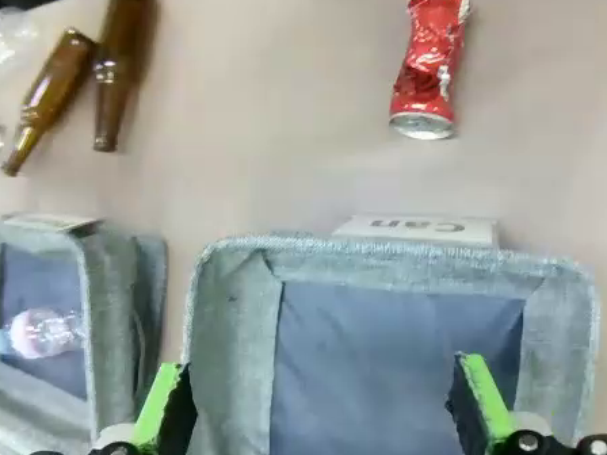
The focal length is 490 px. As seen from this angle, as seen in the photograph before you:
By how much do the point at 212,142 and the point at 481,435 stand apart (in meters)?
0.402

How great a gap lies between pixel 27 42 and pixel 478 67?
0.602 meters

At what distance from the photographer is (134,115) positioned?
49.9cm

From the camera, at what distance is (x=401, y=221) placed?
14.77 inches

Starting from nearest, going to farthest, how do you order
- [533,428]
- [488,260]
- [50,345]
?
1. [533,428]
2. [488,260]
3. [50,345]

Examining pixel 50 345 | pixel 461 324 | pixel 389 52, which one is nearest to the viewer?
pixel 461 324

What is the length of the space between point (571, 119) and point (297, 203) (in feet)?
0.802

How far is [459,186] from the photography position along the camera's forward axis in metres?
0.379

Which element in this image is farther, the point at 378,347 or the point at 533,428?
the point at 378,347

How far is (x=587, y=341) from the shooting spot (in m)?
0.271

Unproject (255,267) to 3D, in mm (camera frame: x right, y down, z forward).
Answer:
(-40, 33, 409)

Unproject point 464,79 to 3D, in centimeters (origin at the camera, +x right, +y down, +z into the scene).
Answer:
(13.5, -12.6, 38.7)

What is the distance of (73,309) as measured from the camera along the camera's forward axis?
49.9 cm

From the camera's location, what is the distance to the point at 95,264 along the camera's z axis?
0.376 metres

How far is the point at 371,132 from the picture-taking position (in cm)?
40.9

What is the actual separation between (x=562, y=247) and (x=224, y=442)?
324 millimetres

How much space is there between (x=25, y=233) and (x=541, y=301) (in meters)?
0.433

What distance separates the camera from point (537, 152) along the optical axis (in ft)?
1.184

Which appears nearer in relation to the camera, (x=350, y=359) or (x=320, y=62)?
(x=350, y=359)

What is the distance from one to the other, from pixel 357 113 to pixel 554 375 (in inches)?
10.65

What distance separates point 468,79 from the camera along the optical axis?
0.386 metres

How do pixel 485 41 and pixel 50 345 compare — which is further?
pixel 50 345

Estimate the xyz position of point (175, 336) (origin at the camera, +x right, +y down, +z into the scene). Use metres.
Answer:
(-0.123, 0.104, 0.452)
